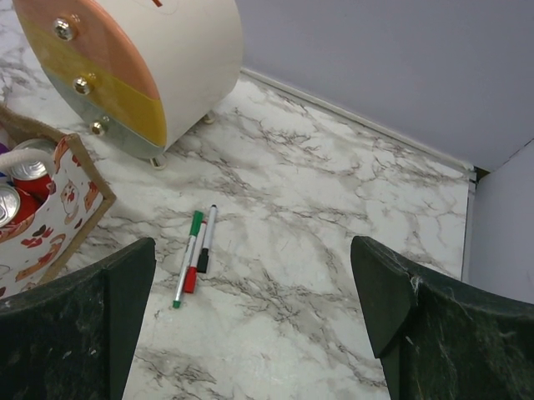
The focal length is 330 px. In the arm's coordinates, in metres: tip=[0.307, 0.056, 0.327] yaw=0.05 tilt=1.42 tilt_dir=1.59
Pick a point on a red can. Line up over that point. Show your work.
Red can: at (30, 177)
Going straight down, the gripper lands at: (218, 340)
Error right in the picture ≈ -0.218 m
Error up in the picture ≈ 0.147 m
Picture right, in the arm's axes = (cos(yaw), sin(yaw)) = (cos(0.05), sin(0.05)) = (0.999, 0.050)
Picture up, in the arm's axes = (-sin(yaw), cos(yaw)) = (-0.050, 0.999)
Move = error right · picture right + error up · picture up = -0.218 · (0.999, 0.050) + 0.147 · (-0.050, 0.999) = (-0.225, 0.136) m
New position = tip + move = (0.307, 0.056) + (-0.225, 0.136) = (0.082, 0.192) m
Length of the move = √((-0.225)² + 0.136²) = 0.263 m
Lined up before moving (within 0.02 m)? 0.263 ≥ 0.02, so no
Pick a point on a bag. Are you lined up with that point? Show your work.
Bag: at (37, 245)
Going straight down, the gripper lands at: (218, 340)
Error right in the picture ≈ -0.199 m
Error up in the picture ≈ 0.079 m
Picture right, in the arm's axes = (cos(yaw), sin(yaw)) = (cos(0.05), sin(0.05)) = (0.999, 0.050)
Picture up, in the arm's axes = (-sin(yaw), cos(yaw)) = (-0.050, 0.999)
Move = error right · picture right + error up · picture up = -0.199 · (0.999, 0.050) + 0.079 · (-0.050, 0.999) = (-0.203, 0.069) m
New position = tip + move = (0.307, 0.056) + (-0.203, 0.069) = (0.104, 0.125) m
Length of the move = √((-0.203)² + 0.069²) = 0.214 m
Lined up (within 0.02 m)? 0.214 ≥ 0.02, so no
